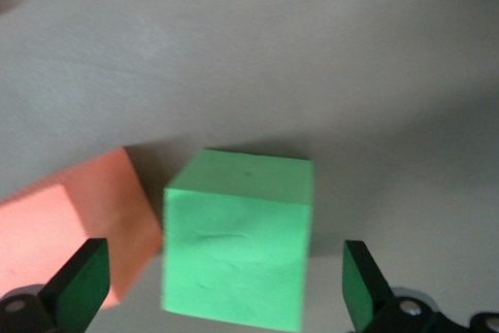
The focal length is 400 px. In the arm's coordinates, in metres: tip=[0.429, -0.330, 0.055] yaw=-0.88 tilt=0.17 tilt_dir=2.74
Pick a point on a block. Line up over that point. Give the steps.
Block: pixel (237, 207)
Going straight down, the gripper lands at: (227, 257)
Gap right in the image ≈ 0.004 m
Gap up in the image ≈ 0.021 m
Image right, in the arm's axes = (cos(yaw), sin(yaw)) = (cos(-0.88), sin(-0.88)) = (0.637, -0.771)
Image up, in the arm's axes = (-sin(yaw), cos(yaw)) = (0.771, 0.637)
Move = gap right × image right + gap up × image up = 0.004 × (0.637, -0.771) + 0.021 × (0.771, 0.637) = (0.019, 0.010) m
Goal = tip + move = (0.429, -0.330) + (0.019, 0.010) = (0.448, -0.320) m
Distance to move = √(0.019² + 0.010²) = 0.021 m
Lined up before moving (within 0.02 m)? 0.021 ≥ 0.02, so no
